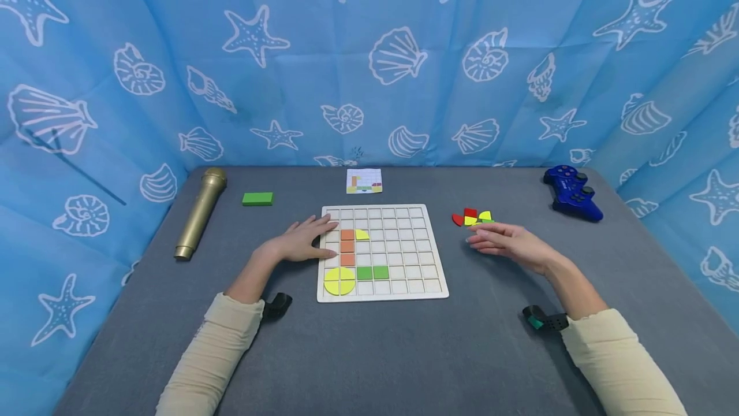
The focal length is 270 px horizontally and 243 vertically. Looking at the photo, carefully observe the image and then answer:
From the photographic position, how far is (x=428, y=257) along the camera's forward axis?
51.1 cm

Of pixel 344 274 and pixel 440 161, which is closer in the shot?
pixel 344 274

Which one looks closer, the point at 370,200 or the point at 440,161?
the point at 370,200

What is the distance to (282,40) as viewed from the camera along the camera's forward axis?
43.9 cm

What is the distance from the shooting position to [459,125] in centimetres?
58.4

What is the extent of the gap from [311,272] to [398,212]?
226 mm

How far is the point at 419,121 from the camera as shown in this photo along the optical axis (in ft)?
1.894

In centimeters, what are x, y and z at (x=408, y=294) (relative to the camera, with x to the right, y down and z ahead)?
(7.4, 16.5, 46.4)

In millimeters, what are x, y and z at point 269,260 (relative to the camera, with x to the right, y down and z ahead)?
(-144, 89, 412)

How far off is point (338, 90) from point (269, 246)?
336mm

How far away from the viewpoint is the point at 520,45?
1.467ft

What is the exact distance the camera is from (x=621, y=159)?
0.743 metres

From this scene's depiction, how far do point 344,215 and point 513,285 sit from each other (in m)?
0.343

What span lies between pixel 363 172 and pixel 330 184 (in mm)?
86

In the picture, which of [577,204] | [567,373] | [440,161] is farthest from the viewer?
[440,161]

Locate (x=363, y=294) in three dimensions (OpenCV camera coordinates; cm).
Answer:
(-0.2, 16.5, 46.6)

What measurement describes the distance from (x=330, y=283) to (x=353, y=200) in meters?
0.212

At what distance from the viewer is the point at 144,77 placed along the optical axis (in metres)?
0.494

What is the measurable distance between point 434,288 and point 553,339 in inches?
7.39

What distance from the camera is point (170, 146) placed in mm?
594

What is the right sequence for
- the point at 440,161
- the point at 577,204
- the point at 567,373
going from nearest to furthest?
the point at 567,373 → the point at 577,204 → the point at 440,161

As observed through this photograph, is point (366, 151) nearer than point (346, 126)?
No

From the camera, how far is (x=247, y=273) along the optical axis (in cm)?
40.3
